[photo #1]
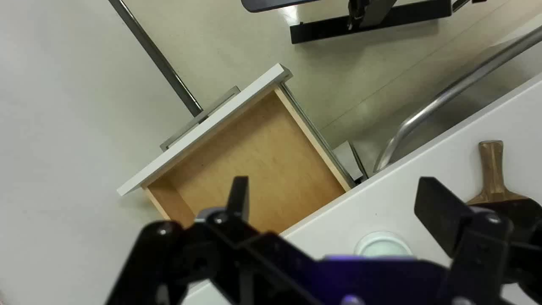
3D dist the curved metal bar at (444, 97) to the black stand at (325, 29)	81.0 centimeters
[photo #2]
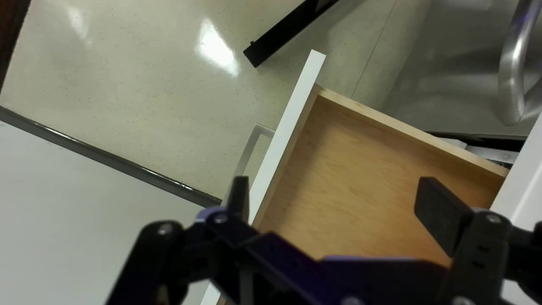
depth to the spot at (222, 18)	120.8 centimeters
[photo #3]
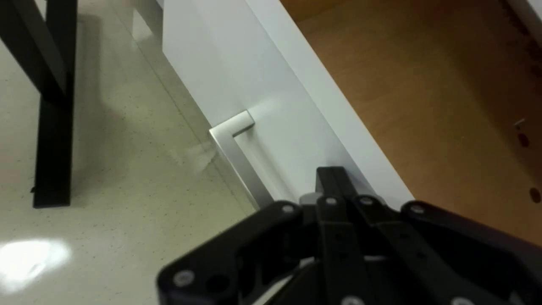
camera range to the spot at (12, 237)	77.0 centimeters
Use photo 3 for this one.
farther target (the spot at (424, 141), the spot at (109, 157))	the spot at (109, 157)
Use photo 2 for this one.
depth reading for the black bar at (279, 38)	110.5 centimeters
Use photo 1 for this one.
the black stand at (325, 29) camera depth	127.5 centimeters
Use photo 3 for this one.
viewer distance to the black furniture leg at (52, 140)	78.8 centimeters
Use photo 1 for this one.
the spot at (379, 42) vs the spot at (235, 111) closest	the spot at (235, 111)
